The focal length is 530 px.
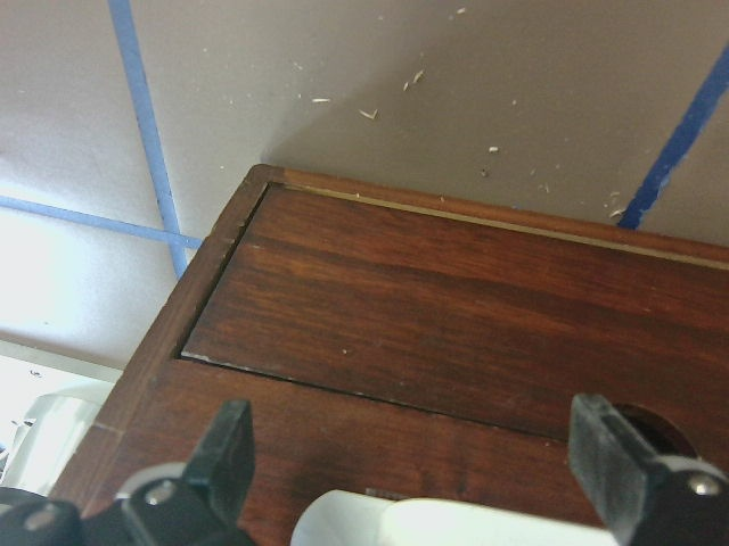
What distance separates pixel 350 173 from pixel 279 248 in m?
0.06

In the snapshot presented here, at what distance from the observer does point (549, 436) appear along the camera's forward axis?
178 millimetres

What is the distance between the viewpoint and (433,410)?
0.18 meters

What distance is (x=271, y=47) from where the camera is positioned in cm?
22.0

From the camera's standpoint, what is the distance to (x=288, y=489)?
0.521 ft

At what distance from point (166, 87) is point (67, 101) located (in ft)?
0.20

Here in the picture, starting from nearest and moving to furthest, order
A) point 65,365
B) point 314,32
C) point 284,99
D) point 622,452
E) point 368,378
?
point 622,452 → point 368,378 → point 314,32 → point 284,99 → point 65,365

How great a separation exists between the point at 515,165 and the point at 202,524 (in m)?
0.20

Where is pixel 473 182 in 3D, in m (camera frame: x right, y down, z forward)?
(0.047, -0.042, 0.248)

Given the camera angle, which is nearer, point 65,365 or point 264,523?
point 264,523

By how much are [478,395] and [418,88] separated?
12.5 centimetres

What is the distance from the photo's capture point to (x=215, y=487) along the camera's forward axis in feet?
0.37

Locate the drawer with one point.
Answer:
[456, 330]

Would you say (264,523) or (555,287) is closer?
(264,523)

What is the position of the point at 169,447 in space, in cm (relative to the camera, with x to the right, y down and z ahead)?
(-6.3, 5.4, 16.3)

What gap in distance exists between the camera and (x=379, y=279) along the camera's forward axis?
8.50 inches

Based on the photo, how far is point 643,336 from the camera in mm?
207

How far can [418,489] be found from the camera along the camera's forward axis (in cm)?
16.8
